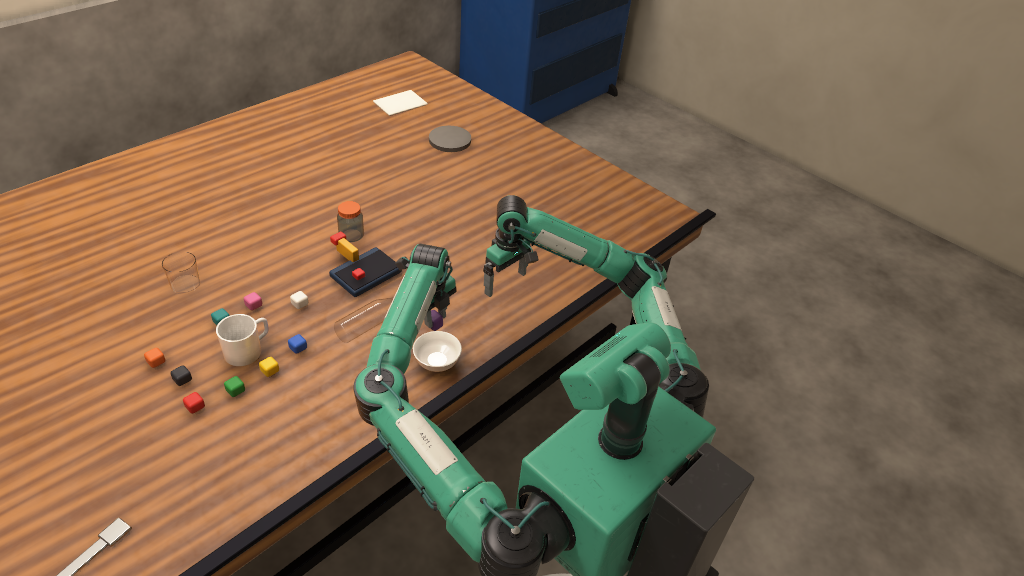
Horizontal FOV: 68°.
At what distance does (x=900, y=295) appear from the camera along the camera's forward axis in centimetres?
365.7

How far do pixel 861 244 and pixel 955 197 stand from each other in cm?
51.7

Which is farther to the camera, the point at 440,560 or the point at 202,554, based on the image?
the point at 440,560

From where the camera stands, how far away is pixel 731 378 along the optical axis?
318.4 cm

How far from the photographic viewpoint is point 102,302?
214.2cm

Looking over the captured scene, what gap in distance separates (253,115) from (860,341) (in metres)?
2.742

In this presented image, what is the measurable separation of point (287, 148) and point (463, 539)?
189.3cm

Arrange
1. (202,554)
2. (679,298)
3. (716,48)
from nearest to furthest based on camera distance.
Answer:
1. (202,554)
2. (679,298)
3. (716,48)

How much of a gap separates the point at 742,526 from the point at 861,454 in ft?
2.081

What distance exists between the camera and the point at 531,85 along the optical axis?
14.072 feet

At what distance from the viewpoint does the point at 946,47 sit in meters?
3.605

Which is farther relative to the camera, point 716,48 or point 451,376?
point 716,48

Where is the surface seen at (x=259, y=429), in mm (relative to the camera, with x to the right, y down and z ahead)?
(-619, 347, 1868)

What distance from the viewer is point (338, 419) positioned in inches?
75.10

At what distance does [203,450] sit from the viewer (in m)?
1.813

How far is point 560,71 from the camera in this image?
440.6cm

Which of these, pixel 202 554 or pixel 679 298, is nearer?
pixel 202 554

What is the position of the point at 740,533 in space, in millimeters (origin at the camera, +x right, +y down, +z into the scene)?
(795, 855, 2655)

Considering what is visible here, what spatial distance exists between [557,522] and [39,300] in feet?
5.468

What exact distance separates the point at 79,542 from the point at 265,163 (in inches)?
57.15

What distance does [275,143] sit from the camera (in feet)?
9.151

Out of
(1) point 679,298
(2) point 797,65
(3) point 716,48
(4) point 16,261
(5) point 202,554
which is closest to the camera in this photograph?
(5) point 202,554

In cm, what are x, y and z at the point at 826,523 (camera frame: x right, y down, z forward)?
(111.7, 83.7, 270.9)
